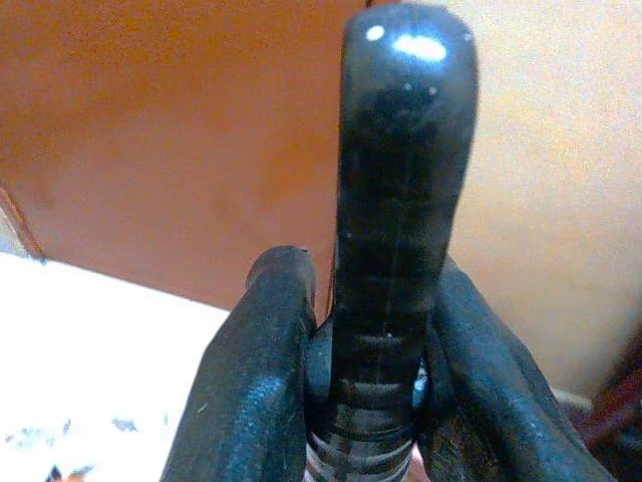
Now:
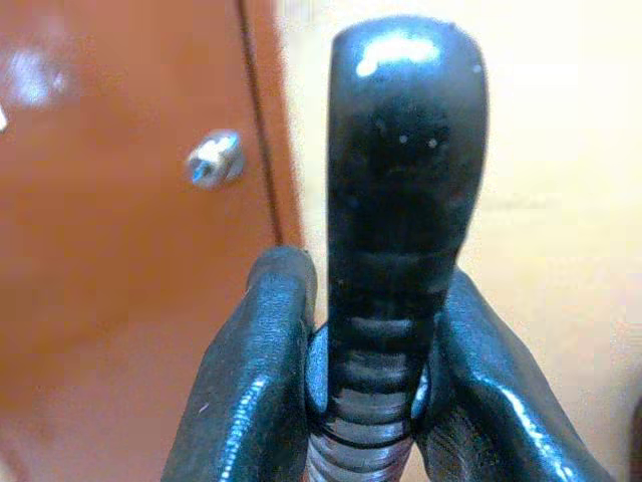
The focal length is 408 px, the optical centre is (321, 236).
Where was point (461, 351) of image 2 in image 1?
on the gripper
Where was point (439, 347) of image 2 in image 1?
on the gripper
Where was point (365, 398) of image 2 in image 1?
moved
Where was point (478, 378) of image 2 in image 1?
on the gripper
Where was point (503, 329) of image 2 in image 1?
on the gripper
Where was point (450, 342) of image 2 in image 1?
on the gripper
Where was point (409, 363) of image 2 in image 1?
on the gripper
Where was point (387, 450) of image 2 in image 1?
on the gripper
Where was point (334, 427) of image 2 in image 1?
on the gripper
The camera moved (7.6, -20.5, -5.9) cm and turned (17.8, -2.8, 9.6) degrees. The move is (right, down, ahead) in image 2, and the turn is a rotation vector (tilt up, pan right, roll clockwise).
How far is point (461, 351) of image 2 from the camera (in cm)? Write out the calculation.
Match in image 1: it moves with the camera, so can't triangulate
Depth by eye: about 6.3 cm
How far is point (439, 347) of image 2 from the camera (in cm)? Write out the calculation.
Match in image 1: it moves with the camera, so can't triangulate
Depth by eye: about 6.7 cm
